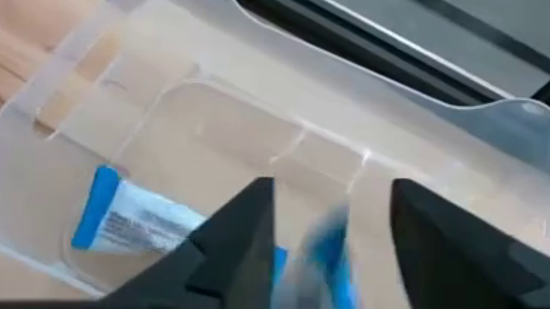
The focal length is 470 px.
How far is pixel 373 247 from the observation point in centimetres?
23.3

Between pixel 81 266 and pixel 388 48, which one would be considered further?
pixel 388 48

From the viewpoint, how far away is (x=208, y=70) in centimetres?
27.0

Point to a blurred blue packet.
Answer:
(325, 280)

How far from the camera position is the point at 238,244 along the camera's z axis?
74mm

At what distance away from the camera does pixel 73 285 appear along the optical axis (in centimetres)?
21.2

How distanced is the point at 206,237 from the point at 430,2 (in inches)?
65.40

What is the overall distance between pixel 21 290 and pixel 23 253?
0.053 feet

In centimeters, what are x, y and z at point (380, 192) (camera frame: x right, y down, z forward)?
(5.6, 2.0, 24.8)

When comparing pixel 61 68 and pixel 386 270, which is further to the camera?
pixel 61 68

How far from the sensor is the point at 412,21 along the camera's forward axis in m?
1.510

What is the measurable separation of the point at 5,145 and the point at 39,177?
25mm

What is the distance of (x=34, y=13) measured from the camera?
27.4 centimetres

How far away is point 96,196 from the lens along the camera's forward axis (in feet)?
0.680

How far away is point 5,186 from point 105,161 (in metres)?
0.045

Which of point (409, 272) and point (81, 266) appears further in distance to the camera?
point (81, 266)

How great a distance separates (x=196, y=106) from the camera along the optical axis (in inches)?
10.20

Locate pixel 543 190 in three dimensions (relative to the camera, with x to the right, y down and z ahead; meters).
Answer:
(0.152, 0.021, 0.259)
